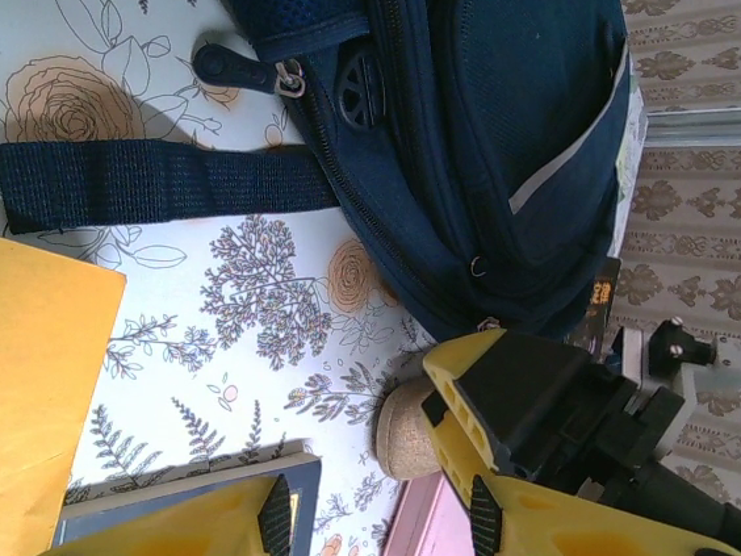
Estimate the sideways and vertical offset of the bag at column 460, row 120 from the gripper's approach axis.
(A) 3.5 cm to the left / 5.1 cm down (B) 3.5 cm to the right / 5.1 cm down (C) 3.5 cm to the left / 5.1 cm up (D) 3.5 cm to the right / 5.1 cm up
D
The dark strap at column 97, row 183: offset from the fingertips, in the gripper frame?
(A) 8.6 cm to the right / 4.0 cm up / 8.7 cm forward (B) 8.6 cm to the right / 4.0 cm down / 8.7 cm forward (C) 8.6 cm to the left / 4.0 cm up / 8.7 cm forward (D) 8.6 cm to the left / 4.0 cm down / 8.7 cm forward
C
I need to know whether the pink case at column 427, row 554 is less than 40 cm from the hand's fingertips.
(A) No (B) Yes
B
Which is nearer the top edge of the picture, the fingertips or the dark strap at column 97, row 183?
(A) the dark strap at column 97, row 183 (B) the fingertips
A
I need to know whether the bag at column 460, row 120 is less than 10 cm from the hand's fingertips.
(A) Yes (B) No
B
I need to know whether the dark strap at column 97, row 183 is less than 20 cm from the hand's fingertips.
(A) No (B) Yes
B
